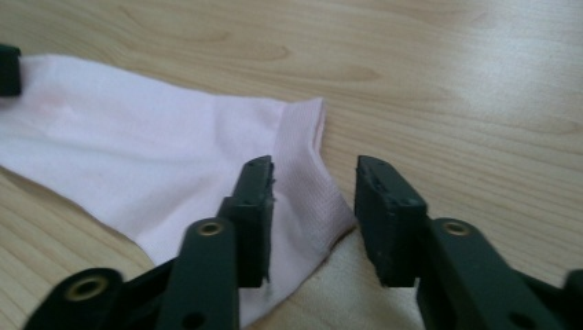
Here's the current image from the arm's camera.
deeper of the surface at (79,211) and the ribbed cuff at pixel (303,179): surface at (79,211)
deeper of the surface at (219,268) and the surface at (123,266): surface at (123,266)
deeper of the surface at (140,125) and the surface at (134,19): surface at (134,19)
